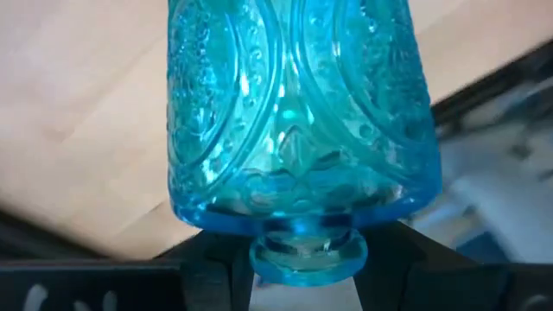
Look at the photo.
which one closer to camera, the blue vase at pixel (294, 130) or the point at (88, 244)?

blue vase at pixel (294, 130)

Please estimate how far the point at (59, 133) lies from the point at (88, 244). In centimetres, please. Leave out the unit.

14.9

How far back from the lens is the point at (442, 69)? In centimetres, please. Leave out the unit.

17.1

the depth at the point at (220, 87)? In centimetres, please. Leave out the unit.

6.1

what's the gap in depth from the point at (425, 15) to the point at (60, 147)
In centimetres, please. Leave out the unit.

5.4

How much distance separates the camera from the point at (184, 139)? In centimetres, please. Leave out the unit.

6.3

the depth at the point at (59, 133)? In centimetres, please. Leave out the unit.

19.5

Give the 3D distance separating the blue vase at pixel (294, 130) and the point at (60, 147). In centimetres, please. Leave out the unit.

21.8

